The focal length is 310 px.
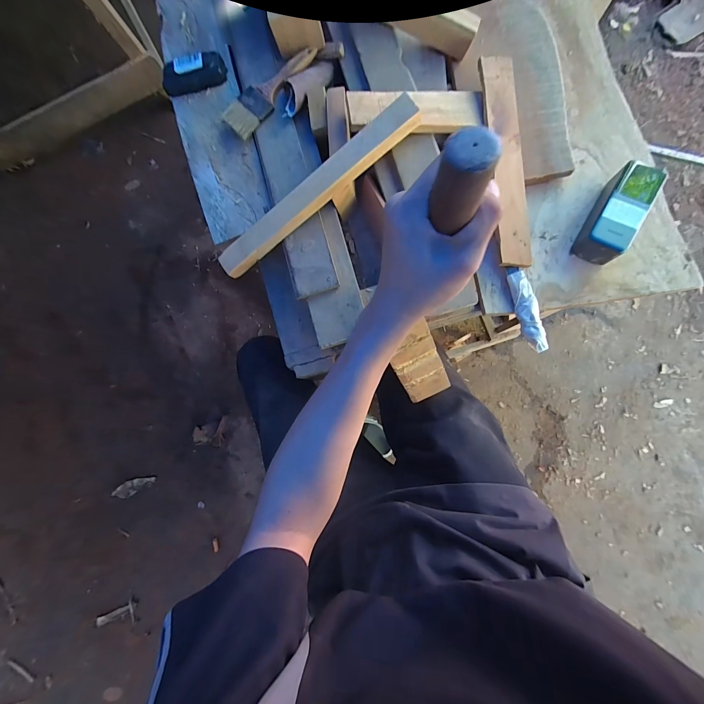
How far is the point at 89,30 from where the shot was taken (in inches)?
54.68

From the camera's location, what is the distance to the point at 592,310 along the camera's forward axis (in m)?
1.06

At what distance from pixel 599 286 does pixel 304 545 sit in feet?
1.75

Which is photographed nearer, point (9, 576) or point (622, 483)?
point (622, 483)

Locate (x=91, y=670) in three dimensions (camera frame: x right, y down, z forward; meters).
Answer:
(-0.914, 1.118, 1.099)

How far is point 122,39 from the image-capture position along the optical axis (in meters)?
1.03

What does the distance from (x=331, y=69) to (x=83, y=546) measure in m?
1.64

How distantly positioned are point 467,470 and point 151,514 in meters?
1.24

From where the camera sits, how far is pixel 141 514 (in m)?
1.16

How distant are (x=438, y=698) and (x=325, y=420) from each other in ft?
0.69

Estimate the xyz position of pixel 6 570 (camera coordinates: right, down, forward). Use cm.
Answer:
(-130.8, 82.9, 118.7)

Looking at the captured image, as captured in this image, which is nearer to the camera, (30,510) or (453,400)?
(453,400)

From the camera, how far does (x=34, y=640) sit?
1103 mm

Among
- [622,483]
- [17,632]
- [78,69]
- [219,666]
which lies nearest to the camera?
[219,666]

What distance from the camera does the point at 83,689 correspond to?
3.566 ft

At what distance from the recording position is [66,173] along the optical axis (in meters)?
1.28

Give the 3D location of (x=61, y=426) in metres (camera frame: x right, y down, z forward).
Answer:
(-1.122, 0.288, 1.211)

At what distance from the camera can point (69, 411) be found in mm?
1195

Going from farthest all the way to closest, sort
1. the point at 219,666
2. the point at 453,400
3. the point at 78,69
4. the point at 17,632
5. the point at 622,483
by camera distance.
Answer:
the point at 78,69 > the point at 17,632 > the point at 622,483 > the point at 453,400 > the point at 219,666

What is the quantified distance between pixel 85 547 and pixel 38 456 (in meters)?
0.40

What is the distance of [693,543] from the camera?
0.95m

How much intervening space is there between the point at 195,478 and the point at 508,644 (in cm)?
118.0
